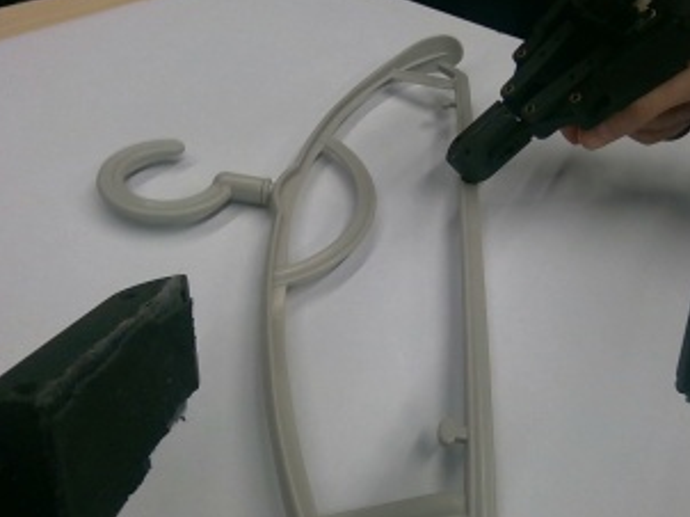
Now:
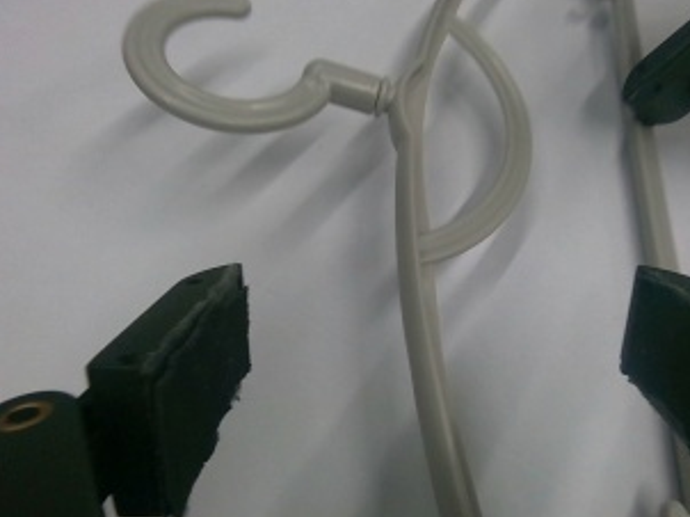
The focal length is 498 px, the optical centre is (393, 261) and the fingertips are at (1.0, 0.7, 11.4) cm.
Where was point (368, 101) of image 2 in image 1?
[256, 194]
